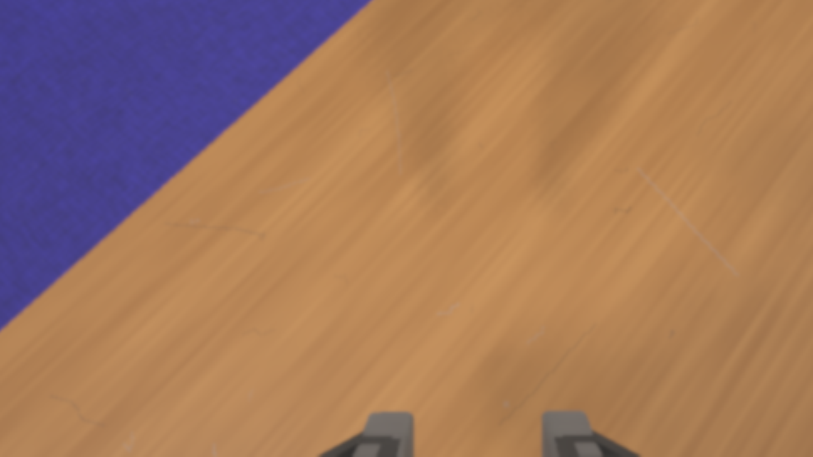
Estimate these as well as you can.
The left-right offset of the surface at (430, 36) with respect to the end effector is 1.7 centimeters to the left.
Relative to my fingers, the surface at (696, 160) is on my right.
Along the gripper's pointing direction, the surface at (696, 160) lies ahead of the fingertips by 8.5 centimeters.
